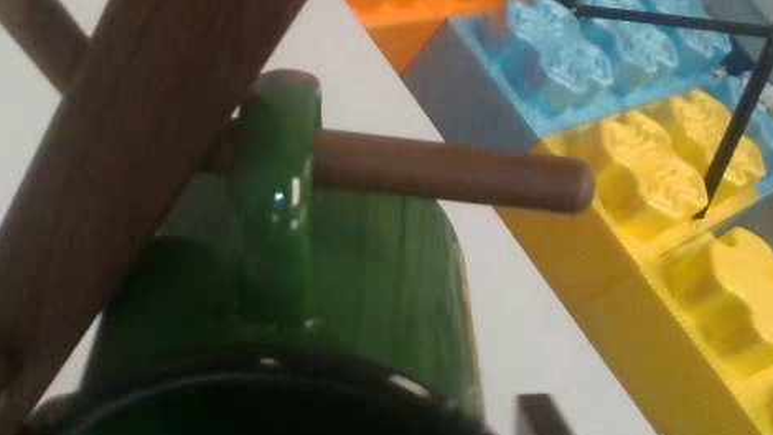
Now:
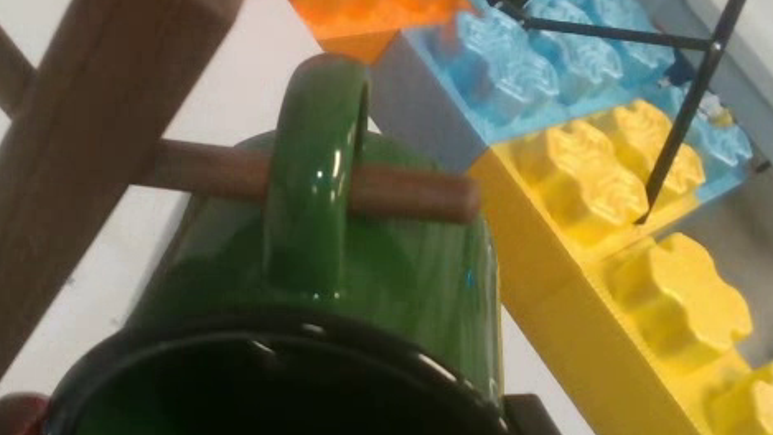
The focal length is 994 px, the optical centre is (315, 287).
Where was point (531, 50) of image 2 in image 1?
[583, 38]
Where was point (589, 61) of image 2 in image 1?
[643, 50]
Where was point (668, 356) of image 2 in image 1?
[730, 356]
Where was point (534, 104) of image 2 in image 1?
[588, 94]
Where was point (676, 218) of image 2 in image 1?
[736, 212]
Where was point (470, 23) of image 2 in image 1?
[520, 11]
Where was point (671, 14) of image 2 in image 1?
[727, 1]
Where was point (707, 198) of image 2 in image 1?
[768, 191]
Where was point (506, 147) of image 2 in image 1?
[559, 139]
